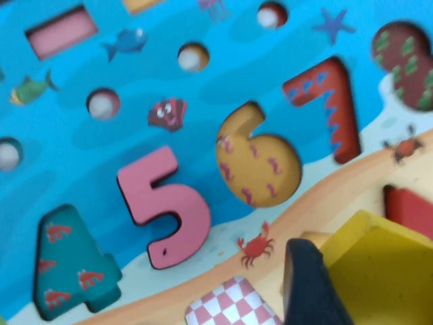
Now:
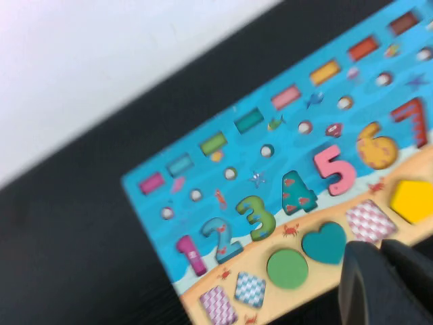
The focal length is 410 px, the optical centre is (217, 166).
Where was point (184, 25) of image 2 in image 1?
out of view
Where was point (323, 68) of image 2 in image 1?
out of view
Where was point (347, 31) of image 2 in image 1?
out of view
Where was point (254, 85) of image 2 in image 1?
out of view
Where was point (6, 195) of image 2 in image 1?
out of view
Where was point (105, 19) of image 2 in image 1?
out of view
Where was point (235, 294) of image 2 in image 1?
out of view
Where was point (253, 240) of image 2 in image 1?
out of view
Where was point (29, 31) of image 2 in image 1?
out of view
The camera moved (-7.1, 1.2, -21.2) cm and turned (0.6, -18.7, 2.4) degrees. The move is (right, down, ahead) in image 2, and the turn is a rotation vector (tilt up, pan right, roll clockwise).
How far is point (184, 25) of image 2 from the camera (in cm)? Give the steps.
In image 1: out of view, so can't triangulate
Estimated depth ≈ 40.5 cm
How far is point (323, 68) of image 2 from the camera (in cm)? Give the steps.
In image 1: out of view, so can't triangulate
Estimated depth ≈ 39.7 cm
